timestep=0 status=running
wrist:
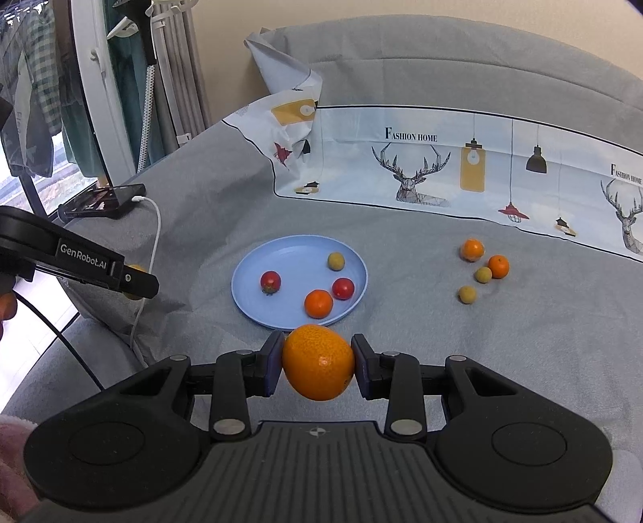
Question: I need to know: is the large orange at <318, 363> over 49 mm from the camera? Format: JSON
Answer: {"answer": true}

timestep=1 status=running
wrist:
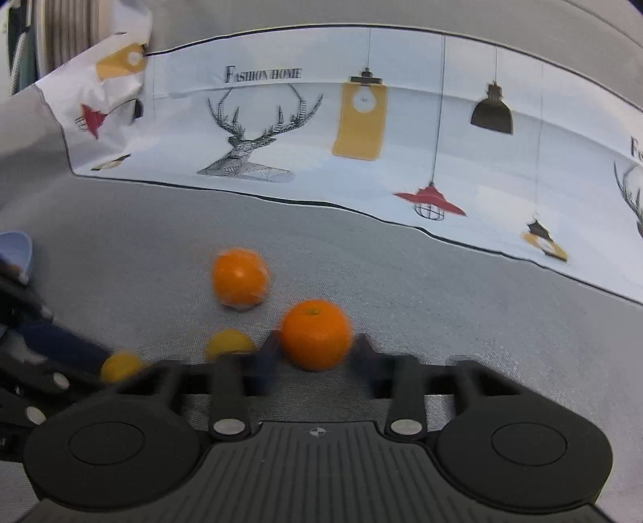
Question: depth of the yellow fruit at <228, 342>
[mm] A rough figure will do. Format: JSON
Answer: {"answer_mm": 146}

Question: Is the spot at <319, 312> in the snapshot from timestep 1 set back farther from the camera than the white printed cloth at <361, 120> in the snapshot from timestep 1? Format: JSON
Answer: {"answer": false}

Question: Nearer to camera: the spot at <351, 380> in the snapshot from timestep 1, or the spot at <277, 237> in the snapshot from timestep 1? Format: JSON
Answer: {"answer": "spot at <351, 380> in the snapshot from timestep 1"}

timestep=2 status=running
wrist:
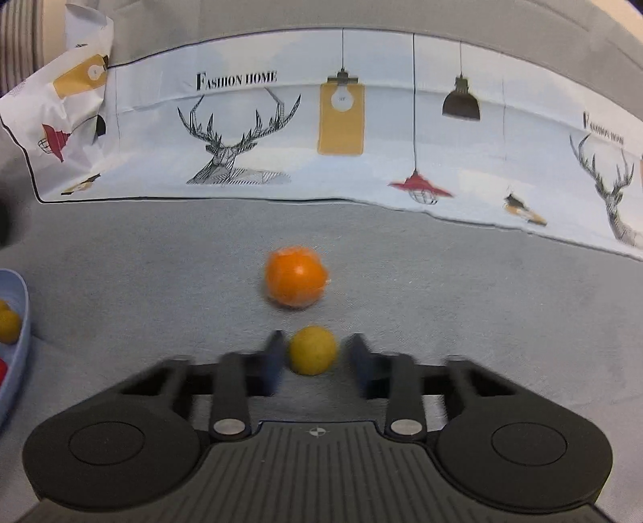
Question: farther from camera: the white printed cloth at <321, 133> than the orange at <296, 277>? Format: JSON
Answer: {"answer": true}

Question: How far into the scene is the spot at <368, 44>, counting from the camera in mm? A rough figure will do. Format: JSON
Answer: {"answer_mm": 314}

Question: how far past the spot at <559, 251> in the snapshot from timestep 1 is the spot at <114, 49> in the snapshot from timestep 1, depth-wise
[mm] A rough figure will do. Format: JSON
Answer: {"answer_mm": 89}

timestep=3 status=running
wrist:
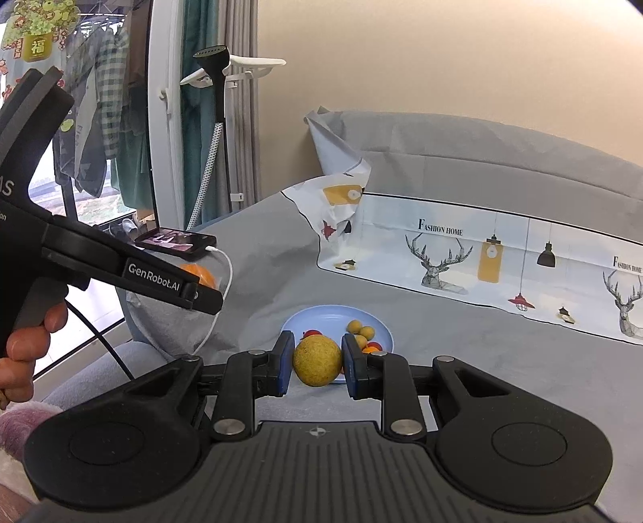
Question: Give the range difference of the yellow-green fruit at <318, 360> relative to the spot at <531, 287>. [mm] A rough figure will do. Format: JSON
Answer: {"answer_mm": -529}

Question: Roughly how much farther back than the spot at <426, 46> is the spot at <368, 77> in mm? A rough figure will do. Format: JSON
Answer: {"answer_mm": 138}

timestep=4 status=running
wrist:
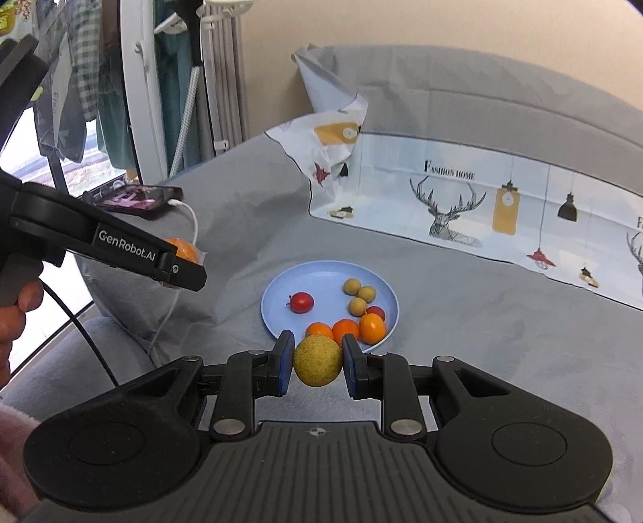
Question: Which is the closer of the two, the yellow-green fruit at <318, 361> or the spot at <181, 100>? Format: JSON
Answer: {"answer": "yellow-green fruit at <318, 361>"}

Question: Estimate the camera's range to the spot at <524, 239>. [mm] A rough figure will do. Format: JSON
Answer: {"answer_mm": 575}

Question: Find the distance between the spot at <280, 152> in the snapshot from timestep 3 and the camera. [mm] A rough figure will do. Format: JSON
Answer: {"answer_mm": 1150}

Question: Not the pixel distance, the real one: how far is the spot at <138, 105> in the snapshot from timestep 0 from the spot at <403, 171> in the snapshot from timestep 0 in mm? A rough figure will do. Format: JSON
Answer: {"answer_mm": 864}

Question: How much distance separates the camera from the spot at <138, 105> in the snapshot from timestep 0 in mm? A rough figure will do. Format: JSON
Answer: {"answer_mm": 758}

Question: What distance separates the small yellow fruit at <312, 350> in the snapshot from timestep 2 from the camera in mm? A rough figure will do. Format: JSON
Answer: {"answer_mm": 145}

